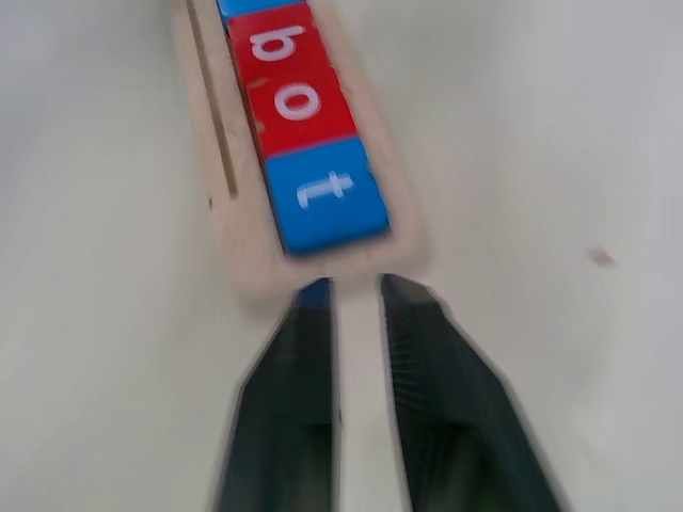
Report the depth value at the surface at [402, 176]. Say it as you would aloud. one hundred thirty-six millimetres
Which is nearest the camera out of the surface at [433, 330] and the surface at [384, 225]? the surface at [433, 330]
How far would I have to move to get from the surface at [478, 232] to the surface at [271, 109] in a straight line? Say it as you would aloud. seventy-five millimetres
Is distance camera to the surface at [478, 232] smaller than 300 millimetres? yes
